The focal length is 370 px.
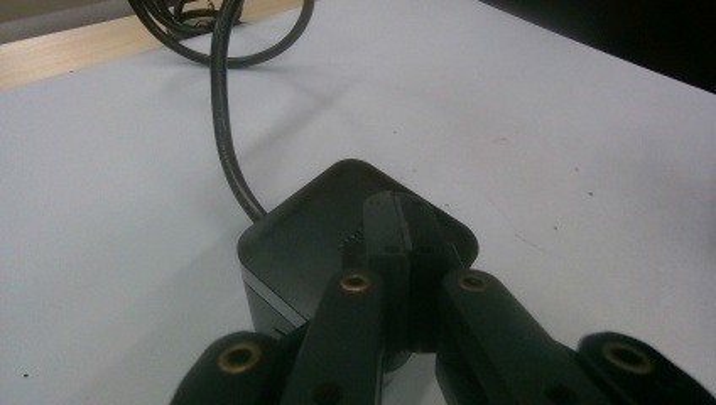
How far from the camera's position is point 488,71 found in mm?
317

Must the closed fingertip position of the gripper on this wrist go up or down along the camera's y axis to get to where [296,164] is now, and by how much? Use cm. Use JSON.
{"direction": "up", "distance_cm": 3.0}

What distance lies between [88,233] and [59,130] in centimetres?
7.9

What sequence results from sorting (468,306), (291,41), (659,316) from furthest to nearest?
(291,41) → (659,316) → (468,306)

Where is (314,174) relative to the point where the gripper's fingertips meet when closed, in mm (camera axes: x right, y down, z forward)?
(-34, -23, 95)

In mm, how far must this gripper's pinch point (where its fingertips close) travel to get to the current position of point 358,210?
11

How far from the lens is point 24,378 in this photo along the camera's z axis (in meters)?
0.13

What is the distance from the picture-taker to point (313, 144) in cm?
22.5

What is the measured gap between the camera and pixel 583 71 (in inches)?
13.49

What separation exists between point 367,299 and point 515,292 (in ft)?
0.44

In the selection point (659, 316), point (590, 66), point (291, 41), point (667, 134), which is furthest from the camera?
point (590, 66)

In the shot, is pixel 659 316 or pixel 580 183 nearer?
pixel 659 316

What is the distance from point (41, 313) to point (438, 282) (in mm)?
155

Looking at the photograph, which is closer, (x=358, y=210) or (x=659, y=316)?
(x=358, y=210)

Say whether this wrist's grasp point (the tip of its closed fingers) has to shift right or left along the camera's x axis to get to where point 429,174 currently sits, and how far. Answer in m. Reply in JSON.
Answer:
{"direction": "right", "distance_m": 0.034}

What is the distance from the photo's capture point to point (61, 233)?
6.42 inches

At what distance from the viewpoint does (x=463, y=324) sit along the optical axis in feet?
0.20

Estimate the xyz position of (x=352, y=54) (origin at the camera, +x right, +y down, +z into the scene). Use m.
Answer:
(-0.005, -0.123, 0.303)

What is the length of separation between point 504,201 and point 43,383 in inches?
8.80

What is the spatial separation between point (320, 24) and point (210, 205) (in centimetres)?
22.2

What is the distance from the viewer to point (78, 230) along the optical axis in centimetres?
16.5

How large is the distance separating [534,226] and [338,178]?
0.13 metres

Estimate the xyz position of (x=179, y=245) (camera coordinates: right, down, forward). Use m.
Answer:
(-0.082, 0.020, 0.167)

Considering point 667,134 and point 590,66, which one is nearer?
point 667,134

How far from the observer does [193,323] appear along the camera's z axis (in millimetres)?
146

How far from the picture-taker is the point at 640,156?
0.870 ft

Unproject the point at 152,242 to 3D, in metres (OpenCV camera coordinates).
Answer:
(-0.094, 0.018, 0.167)
